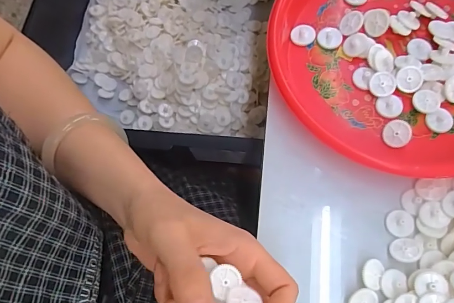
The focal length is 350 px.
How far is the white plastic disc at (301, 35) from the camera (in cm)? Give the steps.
Edges: (289, 35), (316, 35)
True size ≈ 2.4 cm
Size in pixels = 316 - 289 = 27 px
Depth = focal length · true size / size in pixels = 350 · 2.4 / 27 = 31.1 cm
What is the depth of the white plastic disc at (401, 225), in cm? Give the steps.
Edges: (385, 223), (414, 223)
True size ≈ 2.3 cm
Size in pixels = 414 - 385 = 29 px
Depth = focal length · true size / size in pixels = 350 · 2.3 / 29 = 27.8 cm
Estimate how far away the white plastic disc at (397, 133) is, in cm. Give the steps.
Edges: (381, 134), (412, 133)
True size ≈ 2.5 cm
Size in pixels = √((412 - 381)² + (134 - 133)²) = 31 px
Depth = focal length · true size / size in pixels = 350 · 2.5 / 31 = 28.2 cm
